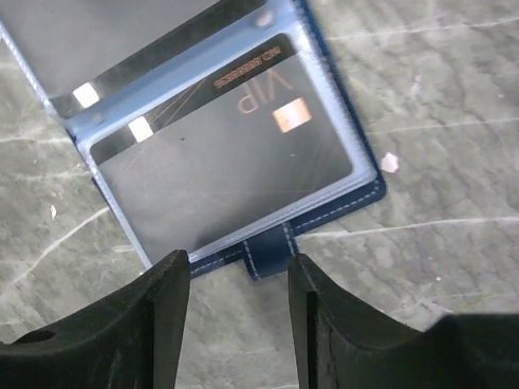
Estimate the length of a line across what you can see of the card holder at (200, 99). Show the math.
True size ≈ 10.3 cm
Edge pixels: (75, 144), (306, 1)
Size in the image = √((306 - 75)² + (144 - 1)²) = 272 px
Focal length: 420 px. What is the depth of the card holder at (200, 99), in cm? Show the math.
Distance from the camera = focal length × true size / size in the image = 420 × 10.3 / 272 = 15.9 cm
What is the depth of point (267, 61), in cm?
14.1
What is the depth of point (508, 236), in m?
0.167
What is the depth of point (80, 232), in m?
0.180
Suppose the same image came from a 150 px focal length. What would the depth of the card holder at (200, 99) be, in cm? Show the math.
Distance from the camera = focal length × true size / size in the image = 150 × 10.3 / 272 = 5.7 cm
